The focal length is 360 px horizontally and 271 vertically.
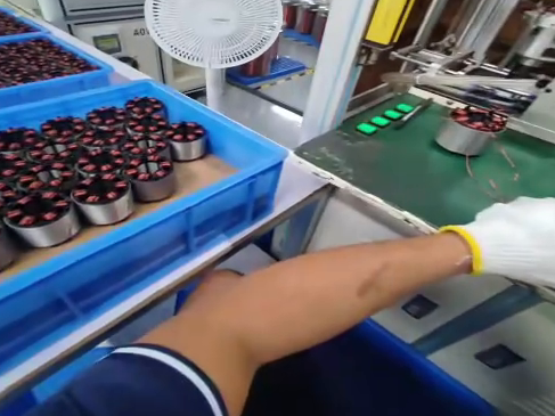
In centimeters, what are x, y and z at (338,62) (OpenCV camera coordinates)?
(9.4, -28.9, 48.6)

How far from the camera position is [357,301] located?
0.948 feet

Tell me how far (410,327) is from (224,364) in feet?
2.508

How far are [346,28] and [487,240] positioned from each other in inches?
15.41

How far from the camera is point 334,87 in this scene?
1.727 feet

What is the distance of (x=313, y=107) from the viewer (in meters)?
0.597

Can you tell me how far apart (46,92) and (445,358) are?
1174 mm

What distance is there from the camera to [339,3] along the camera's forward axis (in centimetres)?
41.8

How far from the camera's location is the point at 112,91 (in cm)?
55.2

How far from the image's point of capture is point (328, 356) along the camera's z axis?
1105mm

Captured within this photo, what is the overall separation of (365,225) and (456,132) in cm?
47.6

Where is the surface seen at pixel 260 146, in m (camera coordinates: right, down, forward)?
(-0.023, -0.114, 0.476)

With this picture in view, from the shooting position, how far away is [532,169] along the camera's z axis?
1.645 feet

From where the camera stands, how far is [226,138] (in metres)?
0.530

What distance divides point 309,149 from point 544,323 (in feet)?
1.881

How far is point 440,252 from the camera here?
29.5 cm

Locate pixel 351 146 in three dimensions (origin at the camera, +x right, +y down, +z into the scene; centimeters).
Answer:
(9.1, -10.2, 42.9)
